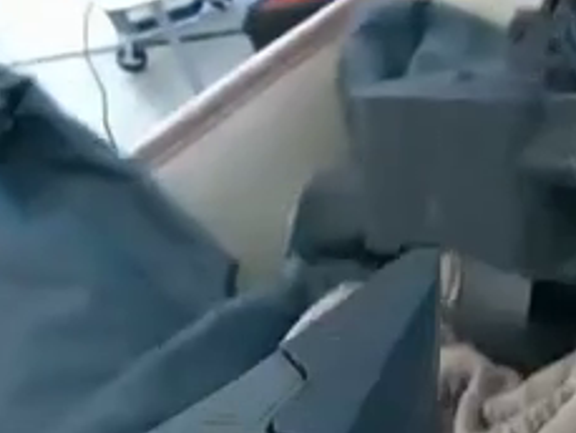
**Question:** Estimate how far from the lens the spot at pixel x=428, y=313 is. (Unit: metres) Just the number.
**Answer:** 0.088

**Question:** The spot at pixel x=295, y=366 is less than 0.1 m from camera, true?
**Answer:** yep

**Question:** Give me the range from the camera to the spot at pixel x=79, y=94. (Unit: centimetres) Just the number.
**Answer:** 341.4

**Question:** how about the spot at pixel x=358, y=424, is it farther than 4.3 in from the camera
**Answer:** nope

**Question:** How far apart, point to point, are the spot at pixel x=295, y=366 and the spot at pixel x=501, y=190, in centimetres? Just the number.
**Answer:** 8.2

